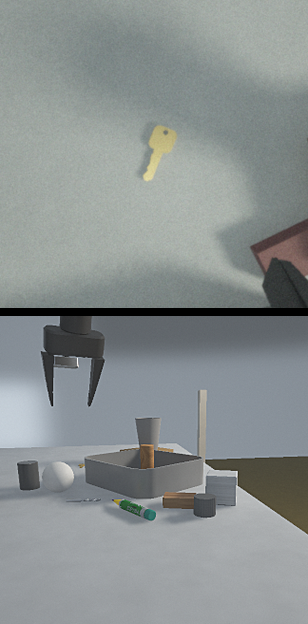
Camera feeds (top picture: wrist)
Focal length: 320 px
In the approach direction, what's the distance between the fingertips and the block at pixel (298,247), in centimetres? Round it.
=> 11 cm
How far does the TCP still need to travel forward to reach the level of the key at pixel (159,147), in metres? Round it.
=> 0.15 m
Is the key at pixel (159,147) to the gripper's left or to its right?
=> right
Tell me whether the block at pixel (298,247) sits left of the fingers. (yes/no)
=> no
